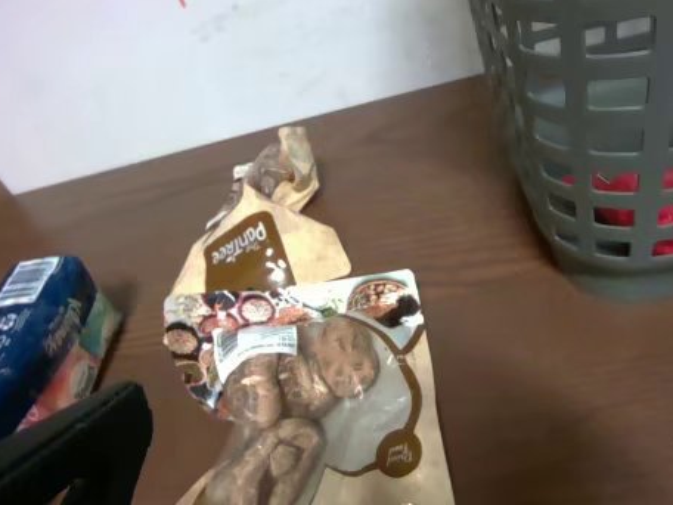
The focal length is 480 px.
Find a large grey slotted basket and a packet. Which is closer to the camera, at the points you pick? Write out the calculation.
Large grey slotted basket: pixel (660, 71), depth ≈ 17.2 cm
Packet: pixel (312, 372), depth ≈ 25.8 cm
Comparison: 17.2 < 25.8
Closer to the camera: large grey slotted basket
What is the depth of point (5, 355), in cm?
28.6
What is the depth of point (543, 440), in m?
0.238
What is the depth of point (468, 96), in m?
0.557
